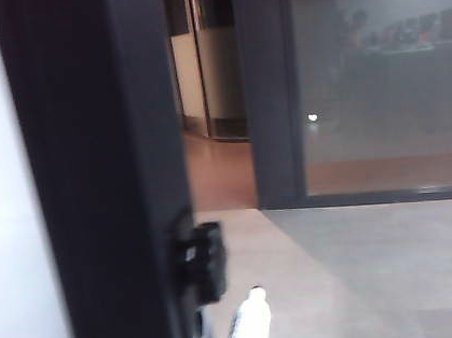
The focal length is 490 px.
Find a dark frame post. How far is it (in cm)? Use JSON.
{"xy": [117, 251], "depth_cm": 12.2}
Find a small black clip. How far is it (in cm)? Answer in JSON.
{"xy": [199, 259], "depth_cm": 13.1}
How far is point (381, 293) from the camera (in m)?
1.999
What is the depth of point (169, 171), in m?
0.128
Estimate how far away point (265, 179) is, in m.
2.990
